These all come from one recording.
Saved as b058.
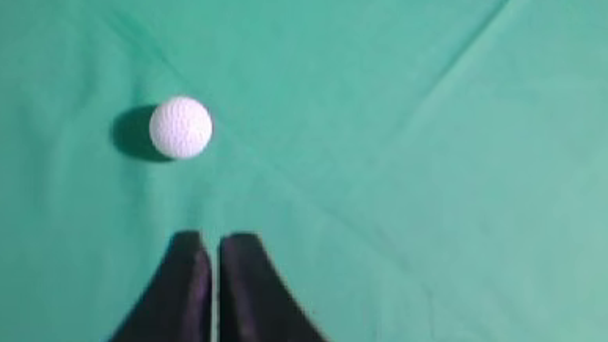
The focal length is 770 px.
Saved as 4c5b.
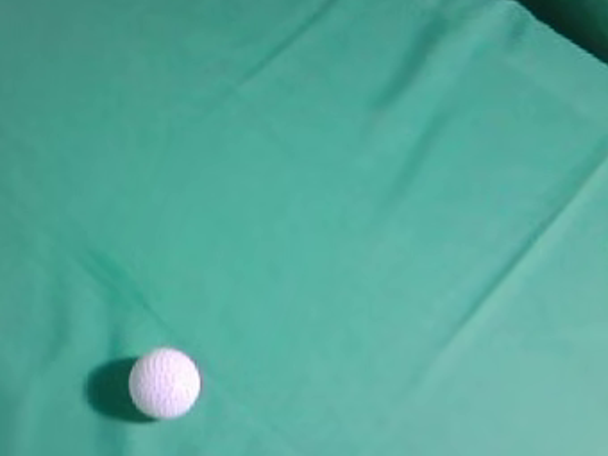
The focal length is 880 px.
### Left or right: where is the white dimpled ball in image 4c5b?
Left

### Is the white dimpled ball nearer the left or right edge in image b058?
Left

